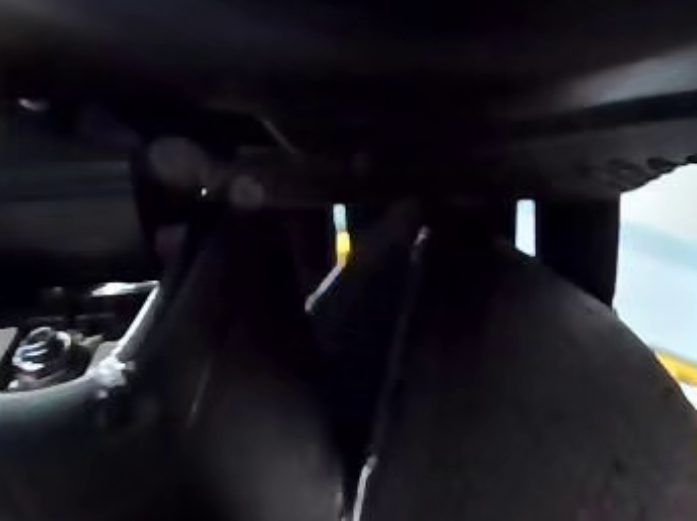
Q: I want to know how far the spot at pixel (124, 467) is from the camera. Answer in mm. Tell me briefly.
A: 60 millimetres or so.
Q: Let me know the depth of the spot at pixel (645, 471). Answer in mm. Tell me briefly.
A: Maybe 60 millimetres.
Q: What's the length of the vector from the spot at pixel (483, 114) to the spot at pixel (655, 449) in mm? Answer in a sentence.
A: I get 39 millimetres.
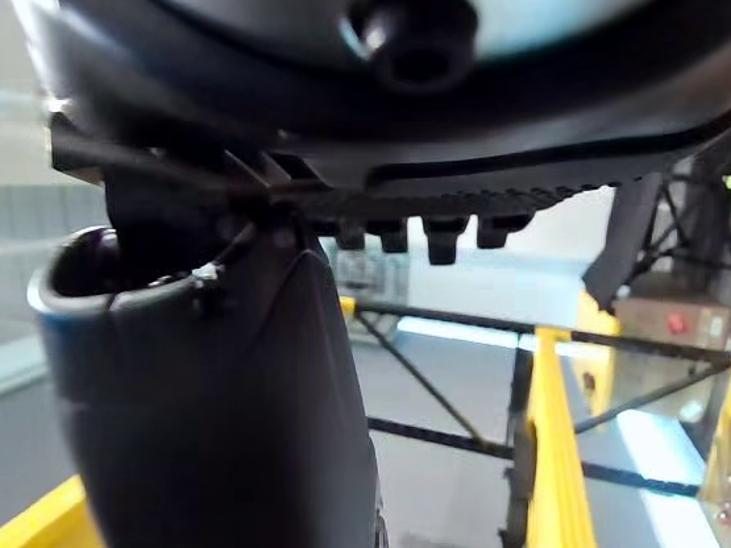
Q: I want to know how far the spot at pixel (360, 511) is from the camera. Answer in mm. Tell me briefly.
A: 84 millimetres or so.
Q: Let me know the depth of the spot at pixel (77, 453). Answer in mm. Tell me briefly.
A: Maybe 69 millimetres.
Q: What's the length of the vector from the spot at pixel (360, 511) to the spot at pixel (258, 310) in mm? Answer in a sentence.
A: I get 49 millimetres.
